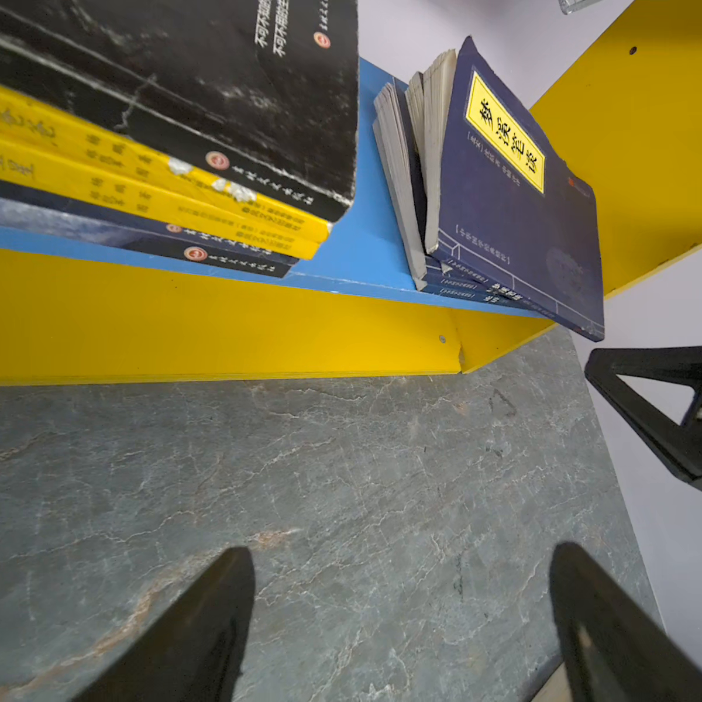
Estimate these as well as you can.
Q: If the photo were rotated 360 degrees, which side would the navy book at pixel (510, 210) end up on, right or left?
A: right
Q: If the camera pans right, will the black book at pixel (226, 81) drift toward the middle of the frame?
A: no
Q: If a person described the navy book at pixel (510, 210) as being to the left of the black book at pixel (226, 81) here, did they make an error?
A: yes
